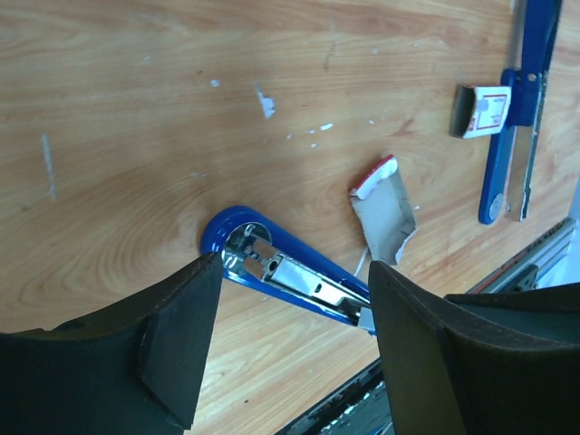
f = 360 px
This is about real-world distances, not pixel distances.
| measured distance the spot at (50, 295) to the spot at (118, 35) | 10 cm. |
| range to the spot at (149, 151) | 14 cm. |
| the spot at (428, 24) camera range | 23 cm. |
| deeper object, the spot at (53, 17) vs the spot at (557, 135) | The spot at (557, 135). |
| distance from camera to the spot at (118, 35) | 12 cm. |
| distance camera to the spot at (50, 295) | 13 cm. |
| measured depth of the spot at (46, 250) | 13 cm. |
